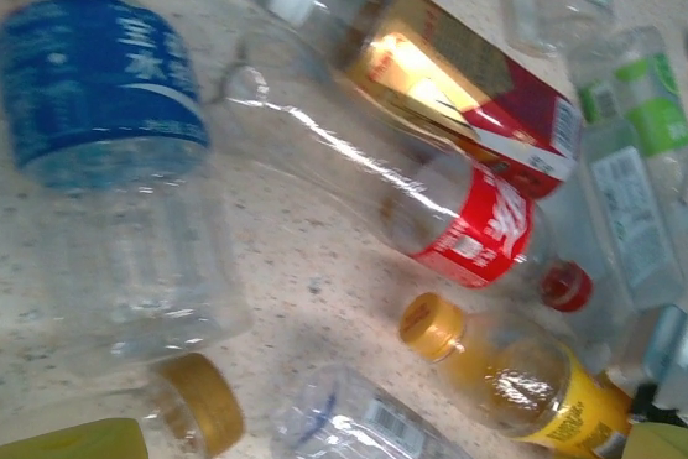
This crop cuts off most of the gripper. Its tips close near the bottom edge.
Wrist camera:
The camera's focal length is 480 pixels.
<question>Which direction, up or down in its own view, must the hand go to point right at the blue-labelled bottle located at x=108, y=132?
(1) up (2) down</question>
<answer>1</answer>
<question>Lateral shift needed to align the end effector with the blue-labelled bottle located at x=108, y=132?
(1) 3.4 inches to the left (2) 3.4 inches to the right</question>
<answer>1</answer>
<question>How far is the blue-labelled bottle located at x=108, y=132 beyond where the jaws currently end, along the gripper axis?
(1) 3.2 inches (2) 2.1 inches</question>
<answer>1</answer>
